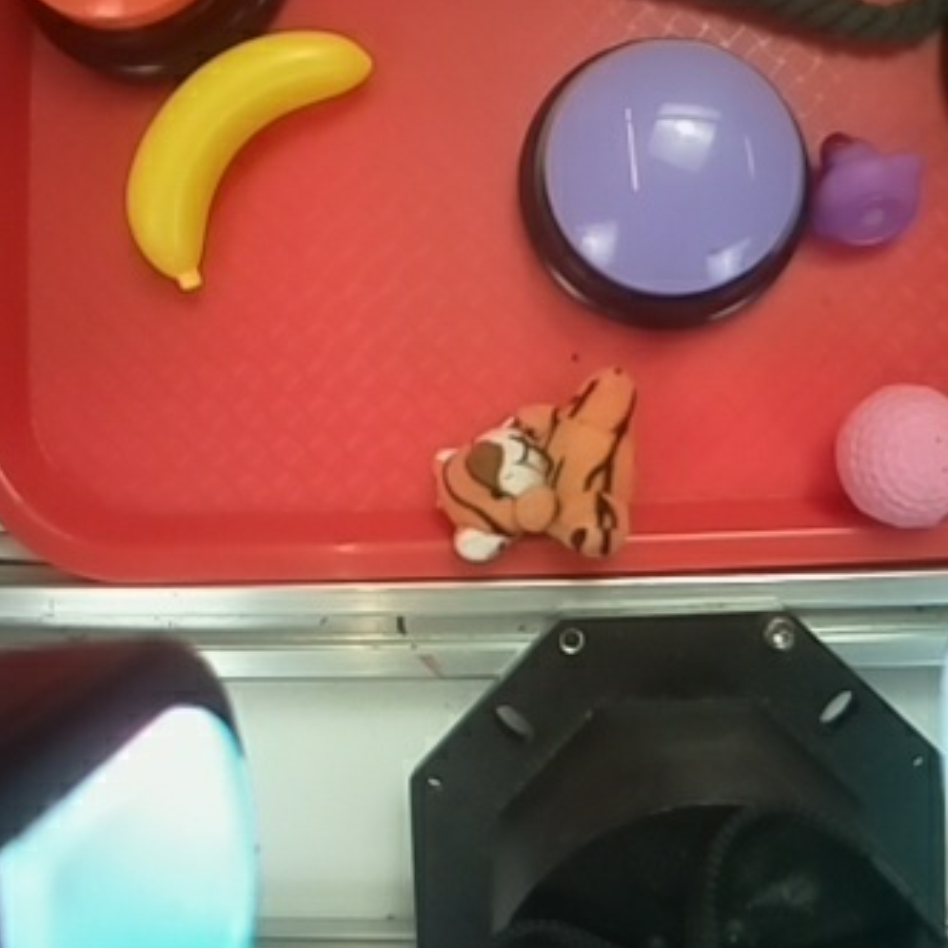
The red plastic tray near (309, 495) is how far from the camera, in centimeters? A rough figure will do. 30
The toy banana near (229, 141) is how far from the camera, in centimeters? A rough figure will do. 29
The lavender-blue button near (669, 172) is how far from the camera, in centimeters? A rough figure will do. 27
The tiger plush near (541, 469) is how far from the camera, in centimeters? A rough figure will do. 28
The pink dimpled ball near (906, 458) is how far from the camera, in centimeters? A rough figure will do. 27
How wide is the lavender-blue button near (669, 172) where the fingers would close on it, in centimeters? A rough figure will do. 8
